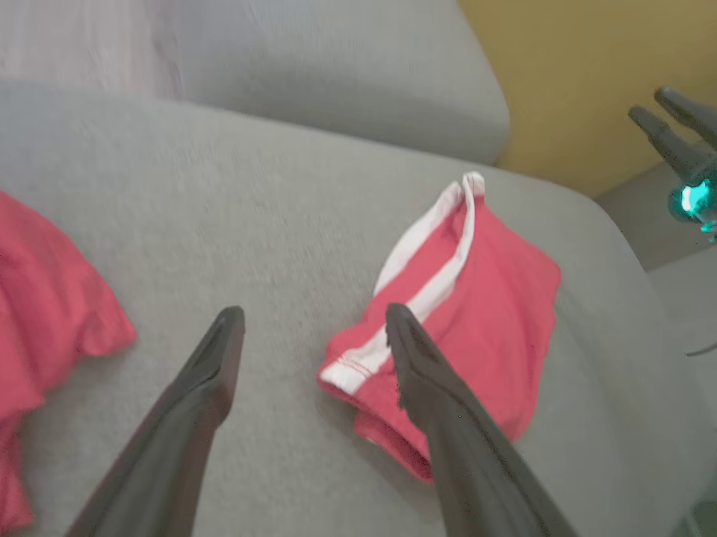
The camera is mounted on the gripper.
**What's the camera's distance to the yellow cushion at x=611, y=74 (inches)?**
Roughly 27.1in.

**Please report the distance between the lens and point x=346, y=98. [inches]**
Roughly 20.5in from the viewpoint.

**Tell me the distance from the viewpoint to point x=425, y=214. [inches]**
Estimated at 15.5in.

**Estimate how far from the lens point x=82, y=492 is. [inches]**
I'd estimate 5.8in.

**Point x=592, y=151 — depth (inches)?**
It's roughly 28.4in from the lens.

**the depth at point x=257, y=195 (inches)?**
Looks like 11.8in.

